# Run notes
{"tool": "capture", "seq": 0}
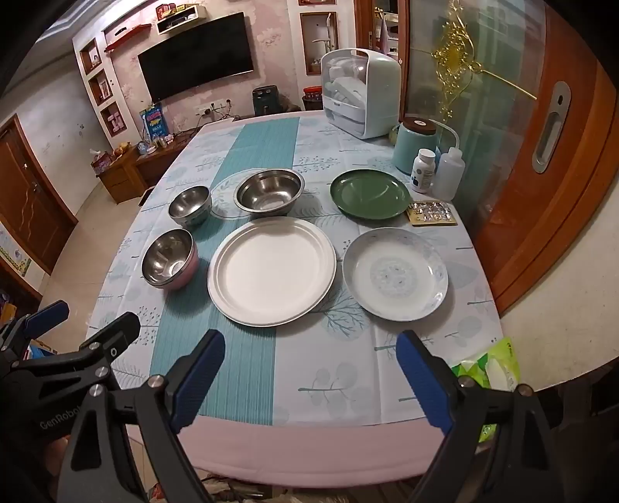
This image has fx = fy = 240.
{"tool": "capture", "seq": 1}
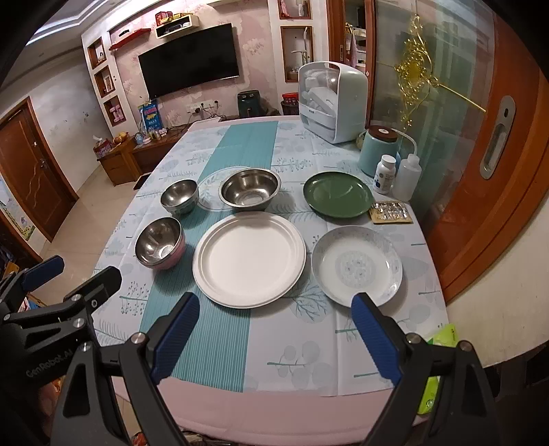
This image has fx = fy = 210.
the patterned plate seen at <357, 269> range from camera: 383 mm
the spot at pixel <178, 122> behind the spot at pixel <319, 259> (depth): 1658 mm
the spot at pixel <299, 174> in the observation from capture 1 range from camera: 590 mm
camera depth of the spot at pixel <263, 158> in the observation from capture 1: 661 mm
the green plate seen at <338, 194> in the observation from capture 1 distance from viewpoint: 515 mm
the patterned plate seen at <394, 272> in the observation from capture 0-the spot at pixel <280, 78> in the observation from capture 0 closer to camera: The patterned plate seen at <394, 272> in the observation from capture 0
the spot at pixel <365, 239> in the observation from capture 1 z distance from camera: 412 mm
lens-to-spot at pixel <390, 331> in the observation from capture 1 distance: 75 mm
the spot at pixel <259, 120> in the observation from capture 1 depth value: 899 mm
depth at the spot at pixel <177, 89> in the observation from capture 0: 1505 mm
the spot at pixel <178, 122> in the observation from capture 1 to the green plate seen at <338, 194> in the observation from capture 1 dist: 2389 mm
